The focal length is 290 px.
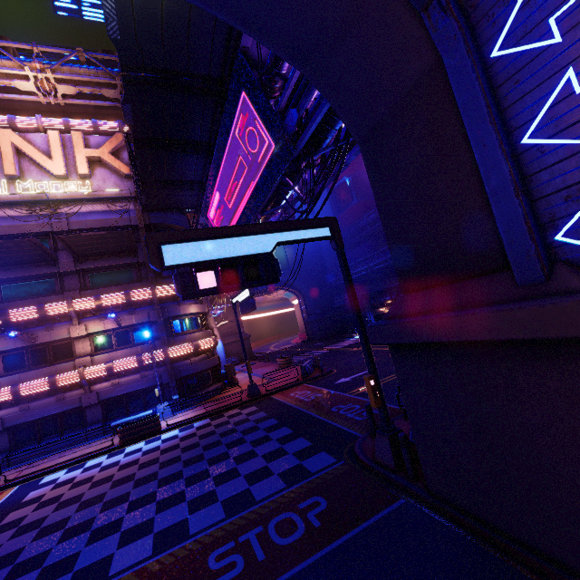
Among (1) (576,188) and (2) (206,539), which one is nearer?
(1) (576,188)

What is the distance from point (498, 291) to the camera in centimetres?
458

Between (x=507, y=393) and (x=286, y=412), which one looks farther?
(x=286, y=412)

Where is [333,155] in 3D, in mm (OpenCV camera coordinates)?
(1661, -5192, 11188)

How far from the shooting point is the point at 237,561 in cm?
621

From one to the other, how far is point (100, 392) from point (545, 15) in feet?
83.2

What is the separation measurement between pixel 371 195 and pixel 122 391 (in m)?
45.4

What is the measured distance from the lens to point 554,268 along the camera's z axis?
4.01m

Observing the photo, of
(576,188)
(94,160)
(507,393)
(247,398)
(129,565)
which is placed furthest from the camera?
(94,160)

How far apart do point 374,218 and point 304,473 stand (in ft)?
129

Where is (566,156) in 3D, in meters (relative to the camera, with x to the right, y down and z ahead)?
(3.59, -1.73, 3.76)

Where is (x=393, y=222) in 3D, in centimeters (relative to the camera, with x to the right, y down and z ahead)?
(237, -154, 662)

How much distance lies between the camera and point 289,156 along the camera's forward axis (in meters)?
11.5

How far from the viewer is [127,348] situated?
21.1m

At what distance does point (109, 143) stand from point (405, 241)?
79.3 ft

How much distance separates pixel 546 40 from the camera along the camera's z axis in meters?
3.74

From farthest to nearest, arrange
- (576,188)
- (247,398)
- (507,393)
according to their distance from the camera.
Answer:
(247,398), (507,393), (576,188)

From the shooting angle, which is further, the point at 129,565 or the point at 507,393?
the point at 129,565

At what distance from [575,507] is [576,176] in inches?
178

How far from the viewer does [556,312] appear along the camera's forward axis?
11.8 ft

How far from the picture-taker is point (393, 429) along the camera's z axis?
8.17 metres

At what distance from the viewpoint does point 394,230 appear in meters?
6.64

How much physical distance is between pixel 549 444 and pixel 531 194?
11.9ft
